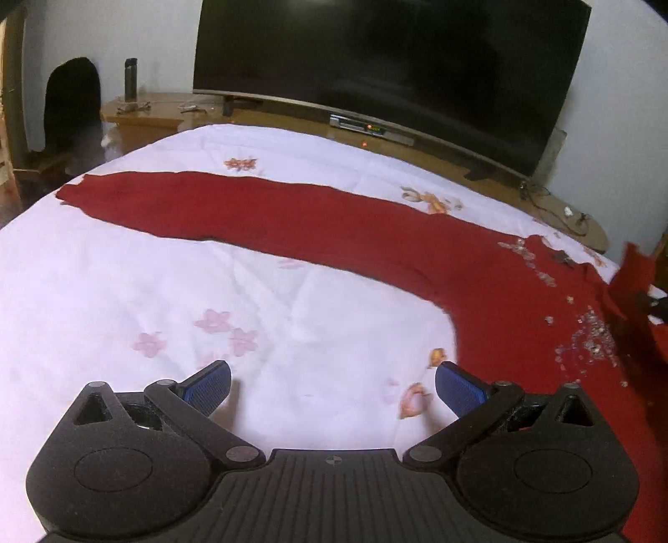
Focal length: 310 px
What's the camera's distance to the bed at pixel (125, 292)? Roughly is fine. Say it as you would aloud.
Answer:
one hundred eighty-one millimetres
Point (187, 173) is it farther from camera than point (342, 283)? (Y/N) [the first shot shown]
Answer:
Y
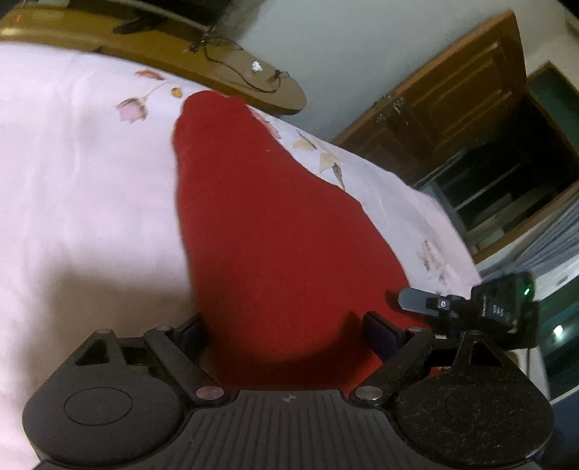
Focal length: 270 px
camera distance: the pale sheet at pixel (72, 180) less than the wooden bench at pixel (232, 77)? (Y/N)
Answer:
Y
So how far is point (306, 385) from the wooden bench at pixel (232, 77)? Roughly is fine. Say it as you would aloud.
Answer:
six hundred seventy-four millimetres
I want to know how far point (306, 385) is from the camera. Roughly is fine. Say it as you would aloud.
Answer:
one hundred twenty-one millimetres
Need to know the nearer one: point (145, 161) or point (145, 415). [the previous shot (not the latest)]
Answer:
point (145, 415)
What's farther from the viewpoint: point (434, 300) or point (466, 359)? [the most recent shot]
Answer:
point (434, 300)
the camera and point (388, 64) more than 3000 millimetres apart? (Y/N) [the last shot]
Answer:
N
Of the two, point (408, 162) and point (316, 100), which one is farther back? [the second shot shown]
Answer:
point (408, 162)
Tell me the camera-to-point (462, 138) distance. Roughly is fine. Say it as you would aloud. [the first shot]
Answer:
eight hundred twenty millimetres
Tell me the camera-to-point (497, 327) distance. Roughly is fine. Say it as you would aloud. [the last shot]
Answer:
one hundred seventy-seven millimetres
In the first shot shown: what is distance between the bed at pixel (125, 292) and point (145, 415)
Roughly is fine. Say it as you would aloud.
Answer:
one hundred thirty-six millimetres
